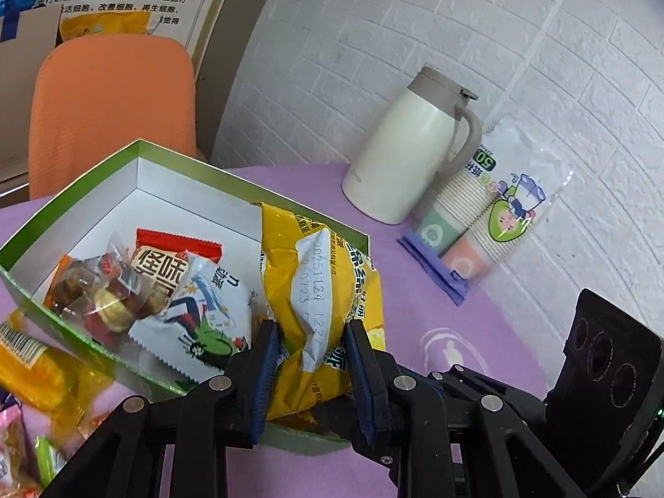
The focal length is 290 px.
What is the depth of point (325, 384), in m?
0.10
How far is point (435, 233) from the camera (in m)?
0.42
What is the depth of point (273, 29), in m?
0.67
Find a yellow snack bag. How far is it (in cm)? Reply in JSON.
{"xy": [320, 282], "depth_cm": 10.7}
